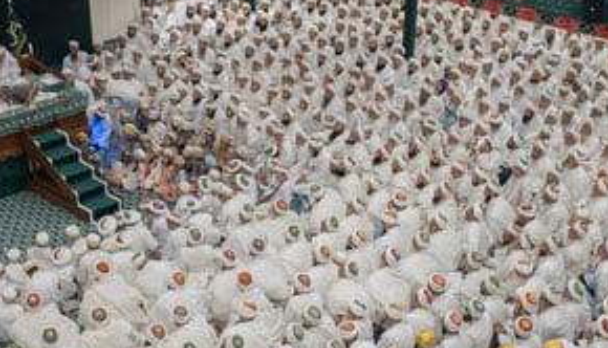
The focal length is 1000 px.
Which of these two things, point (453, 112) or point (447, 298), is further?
point (453, 112)

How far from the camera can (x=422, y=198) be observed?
39.7 ft

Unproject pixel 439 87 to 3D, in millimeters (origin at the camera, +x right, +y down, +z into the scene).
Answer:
(2150, -1381, 16197)

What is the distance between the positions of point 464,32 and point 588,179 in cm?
577

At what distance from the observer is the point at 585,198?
12.5m

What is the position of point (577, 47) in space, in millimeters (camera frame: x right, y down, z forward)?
(4412, -2040, 16525)

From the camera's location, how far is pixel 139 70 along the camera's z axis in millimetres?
16585

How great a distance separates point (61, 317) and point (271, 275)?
2160 millimetres

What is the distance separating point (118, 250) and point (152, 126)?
456cm

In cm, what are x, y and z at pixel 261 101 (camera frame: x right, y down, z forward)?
(-66, -109, 1526)

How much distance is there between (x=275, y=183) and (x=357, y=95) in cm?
265

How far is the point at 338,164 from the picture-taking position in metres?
12.8

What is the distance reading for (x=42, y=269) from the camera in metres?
10.5

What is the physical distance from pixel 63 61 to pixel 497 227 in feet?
30.0

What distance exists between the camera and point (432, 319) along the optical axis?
385 inches

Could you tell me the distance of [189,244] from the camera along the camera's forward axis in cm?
1109

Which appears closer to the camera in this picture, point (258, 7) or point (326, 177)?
point (326, 177)

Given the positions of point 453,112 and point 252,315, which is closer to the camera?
point 252,315

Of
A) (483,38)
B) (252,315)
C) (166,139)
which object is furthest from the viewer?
(483,38)

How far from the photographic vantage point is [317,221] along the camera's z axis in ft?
38.5

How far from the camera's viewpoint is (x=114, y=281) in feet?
33.0

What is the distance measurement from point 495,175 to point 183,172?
4.48 m

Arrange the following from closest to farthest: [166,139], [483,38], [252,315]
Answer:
[252,315] → [166,139] → [483,38]
